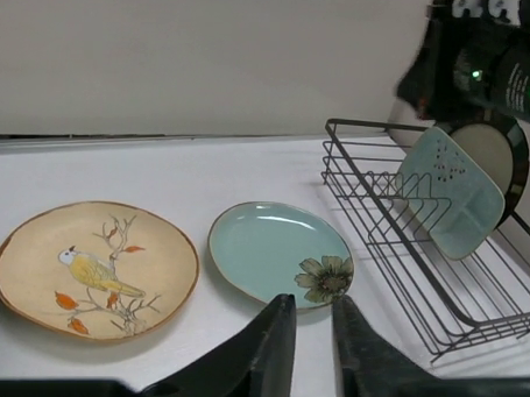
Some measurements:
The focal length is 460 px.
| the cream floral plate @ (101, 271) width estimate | 18.9 cm |
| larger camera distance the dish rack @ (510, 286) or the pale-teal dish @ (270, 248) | The dish rack |
